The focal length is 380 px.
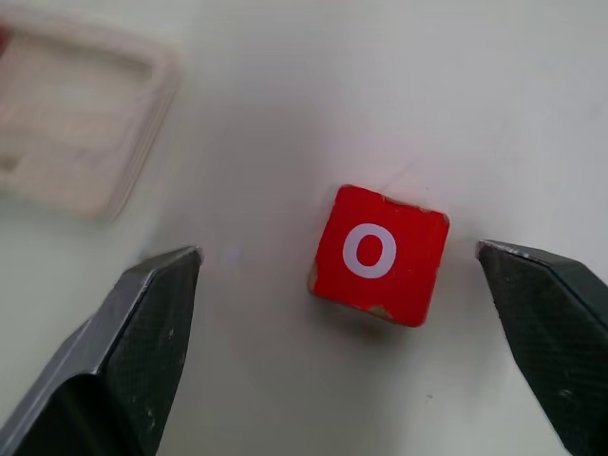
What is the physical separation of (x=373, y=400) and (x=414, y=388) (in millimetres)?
11

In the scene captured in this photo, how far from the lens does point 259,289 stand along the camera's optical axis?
0.104m

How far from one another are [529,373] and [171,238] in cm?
9.5

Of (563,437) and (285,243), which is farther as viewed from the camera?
(285,243)

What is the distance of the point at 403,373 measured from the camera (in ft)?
0.324

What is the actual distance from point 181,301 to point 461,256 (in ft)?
0.246

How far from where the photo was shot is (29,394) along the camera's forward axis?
2.15 inches

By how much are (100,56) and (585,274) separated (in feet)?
0.464

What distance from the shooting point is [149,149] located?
11.2 cm

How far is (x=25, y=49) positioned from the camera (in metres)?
0.118

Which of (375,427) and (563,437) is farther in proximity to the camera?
(375,427)

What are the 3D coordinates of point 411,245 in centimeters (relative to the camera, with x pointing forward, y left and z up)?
(9.7, -2.9, -0.5)

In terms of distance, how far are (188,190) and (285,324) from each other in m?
0.048

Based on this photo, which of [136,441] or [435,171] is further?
[435,171]

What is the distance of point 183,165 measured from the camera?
111 millimetres

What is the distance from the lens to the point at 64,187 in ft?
0.364

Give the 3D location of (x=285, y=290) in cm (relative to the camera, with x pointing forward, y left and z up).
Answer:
(10.4, 0.4, -1.7)

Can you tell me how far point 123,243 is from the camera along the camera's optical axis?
10.7 centimetres

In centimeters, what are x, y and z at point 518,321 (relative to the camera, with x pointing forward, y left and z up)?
(8.3, -4.9, -2.1)

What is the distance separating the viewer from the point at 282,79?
116 millimetres
